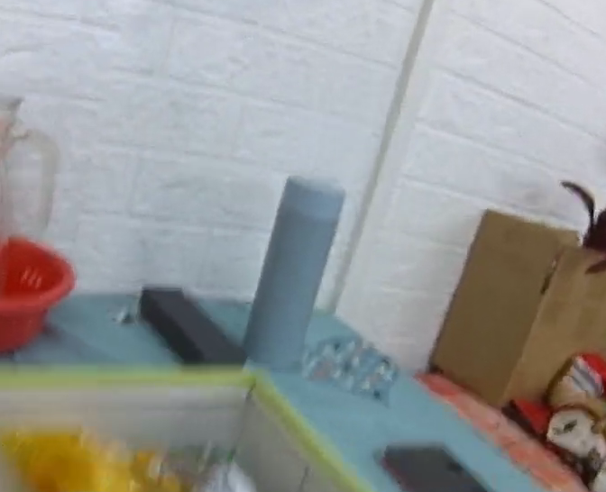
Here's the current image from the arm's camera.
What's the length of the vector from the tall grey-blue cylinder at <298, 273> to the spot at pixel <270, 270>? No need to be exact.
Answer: 3 cm
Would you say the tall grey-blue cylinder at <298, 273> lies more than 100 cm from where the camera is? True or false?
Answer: false
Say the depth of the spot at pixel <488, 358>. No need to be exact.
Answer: 93 cm
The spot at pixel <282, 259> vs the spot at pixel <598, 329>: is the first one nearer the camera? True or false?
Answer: true
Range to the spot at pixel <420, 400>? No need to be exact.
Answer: 68 cm
